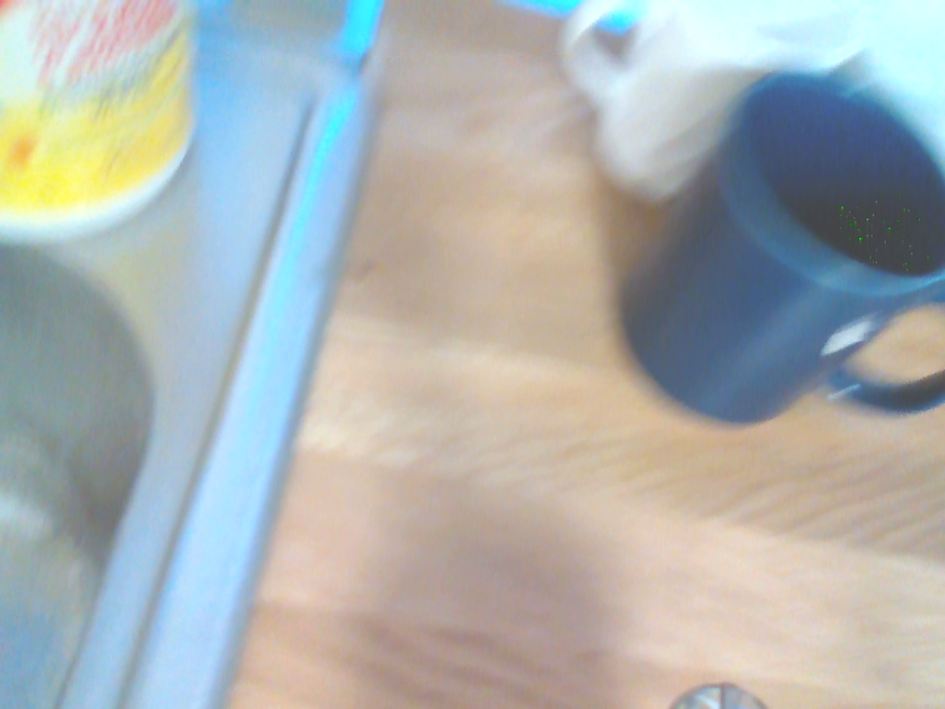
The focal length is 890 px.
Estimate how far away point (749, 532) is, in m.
0.31
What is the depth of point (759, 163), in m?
0.32
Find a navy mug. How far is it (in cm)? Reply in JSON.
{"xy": [808, 287], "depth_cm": 26.1}
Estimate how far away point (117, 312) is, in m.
0.29
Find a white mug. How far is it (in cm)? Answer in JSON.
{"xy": [665, 96], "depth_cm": 34.0}
